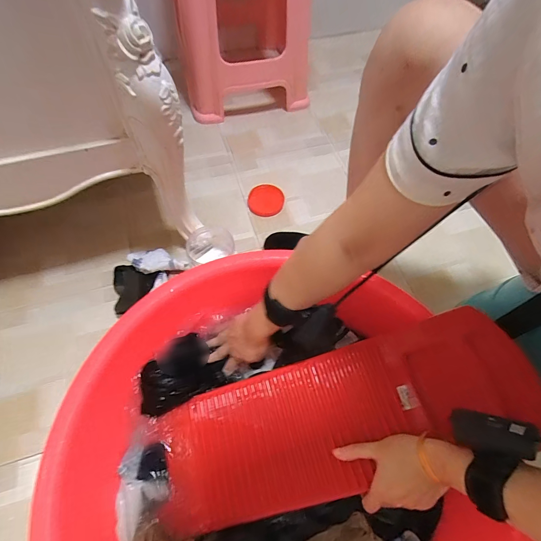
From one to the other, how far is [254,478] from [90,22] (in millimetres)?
625

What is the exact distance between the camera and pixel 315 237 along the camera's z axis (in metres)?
0.37

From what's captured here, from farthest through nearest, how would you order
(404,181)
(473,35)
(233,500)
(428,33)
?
(233,500)
(428,33)
(404,181)
(473,35)

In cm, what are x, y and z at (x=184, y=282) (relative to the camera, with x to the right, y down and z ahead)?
(-14.0, 1.9, 51.5)

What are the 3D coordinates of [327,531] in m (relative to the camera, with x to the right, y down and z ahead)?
(0.081, 0.368, 0.447)

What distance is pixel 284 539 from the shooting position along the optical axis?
442 millimetres

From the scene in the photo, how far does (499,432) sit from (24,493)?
706 millimetres

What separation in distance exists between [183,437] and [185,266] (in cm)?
35.0

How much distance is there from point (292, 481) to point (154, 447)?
0.22m

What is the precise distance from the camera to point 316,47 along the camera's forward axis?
110.9 centimetres

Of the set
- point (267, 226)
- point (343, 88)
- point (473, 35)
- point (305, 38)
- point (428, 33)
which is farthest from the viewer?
point (343, 88)

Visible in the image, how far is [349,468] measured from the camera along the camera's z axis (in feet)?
1.45

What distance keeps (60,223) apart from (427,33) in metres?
0.76

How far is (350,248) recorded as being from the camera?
0.34m

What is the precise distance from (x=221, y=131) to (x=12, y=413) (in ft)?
2.90

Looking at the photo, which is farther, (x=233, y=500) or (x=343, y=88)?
(x=343, y=88)

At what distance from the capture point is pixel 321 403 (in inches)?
19.39

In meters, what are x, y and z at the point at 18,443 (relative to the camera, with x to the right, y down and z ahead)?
(-0.450, 0.308, 0.565)

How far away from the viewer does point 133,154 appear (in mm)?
514

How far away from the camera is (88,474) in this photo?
1.429 ft

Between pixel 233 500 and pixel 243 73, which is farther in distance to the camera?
pixel 243 73

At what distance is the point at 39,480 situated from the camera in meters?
0.38

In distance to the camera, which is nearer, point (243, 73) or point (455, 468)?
point (455, 468)
